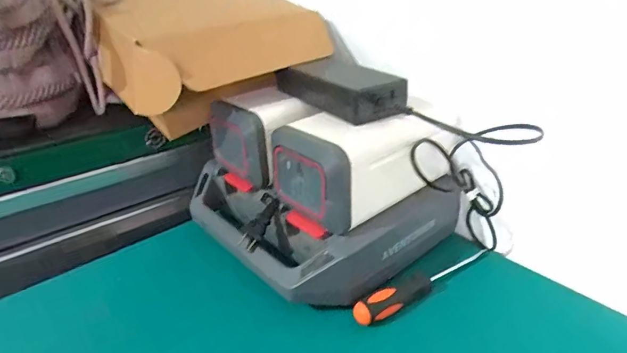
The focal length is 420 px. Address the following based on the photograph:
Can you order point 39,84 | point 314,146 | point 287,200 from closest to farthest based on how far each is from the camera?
point 314,146
point 287,200
point 39,84

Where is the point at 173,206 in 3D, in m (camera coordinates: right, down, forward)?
(-0.218, 0.046, 0.652)

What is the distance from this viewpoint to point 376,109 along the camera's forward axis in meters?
0.428

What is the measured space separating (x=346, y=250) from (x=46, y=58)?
478mm

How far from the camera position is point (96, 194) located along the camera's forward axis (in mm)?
572

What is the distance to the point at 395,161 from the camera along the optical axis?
419 millimetres

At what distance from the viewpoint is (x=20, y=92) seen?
1.761 feet

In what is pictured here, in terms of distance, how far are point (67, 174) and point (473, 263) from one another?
1.655 ft

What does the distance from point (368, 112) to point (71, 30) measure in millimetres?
364

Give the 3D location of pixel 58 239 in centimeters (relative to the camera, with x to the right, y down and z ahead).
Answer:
(-34.2, 8.4, 56.2)

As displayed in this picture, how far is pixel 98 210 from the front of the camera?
0.583 meters

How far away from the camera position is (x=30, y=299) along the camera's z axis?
48.8 cm

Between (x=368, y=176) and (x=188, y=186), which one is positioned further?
(x=188, y=186)

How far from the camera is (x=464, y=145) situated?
0.486 meters

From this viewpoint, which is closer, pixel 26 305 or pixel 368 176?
pixel 368 176

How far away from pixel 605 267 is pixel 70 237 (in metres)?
0.674

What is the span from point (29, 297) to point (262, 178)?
30.2cm

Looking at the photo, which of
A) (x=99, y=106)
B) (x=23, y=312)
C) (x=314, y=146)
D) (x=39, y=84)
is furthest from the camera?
(x=99, y=106)

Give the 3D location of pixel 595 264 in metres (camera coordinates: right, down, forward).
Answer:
(0.327, 0.102, 0.486)

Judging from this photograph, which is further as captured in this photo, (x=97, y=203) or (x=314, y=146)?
(x=97, y=203)

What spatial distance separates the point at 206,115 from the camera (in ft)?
1.704

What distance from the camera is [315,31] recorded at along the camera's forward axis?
578mm
